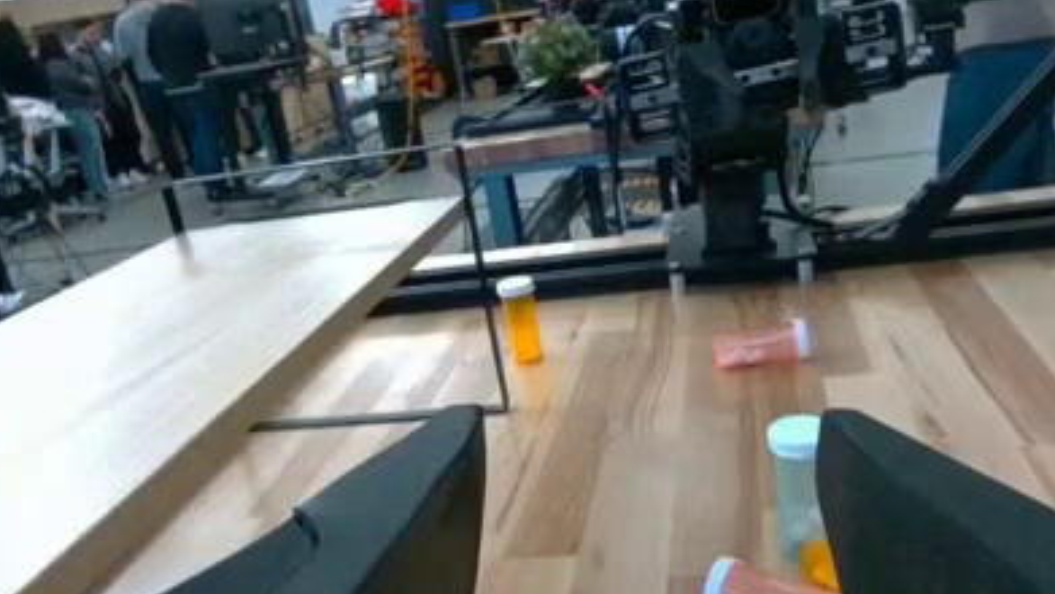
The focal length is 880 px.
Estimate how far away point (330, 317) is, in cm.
36.1
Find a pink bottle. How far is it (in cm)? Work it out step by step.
Location: (783, 344)
Opposite edges: (715, 356), (810, 337)
Size in the image = √((810 - 715)² + (356 - 337)²) = 97 px
Real size ≈ 6.5 cm
Depth = focal length × real size / size in the image = 880 × 6.5 / 97 = 59.0 cm
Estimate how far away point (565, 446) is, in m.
0.528
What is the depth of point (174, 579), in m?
0.461
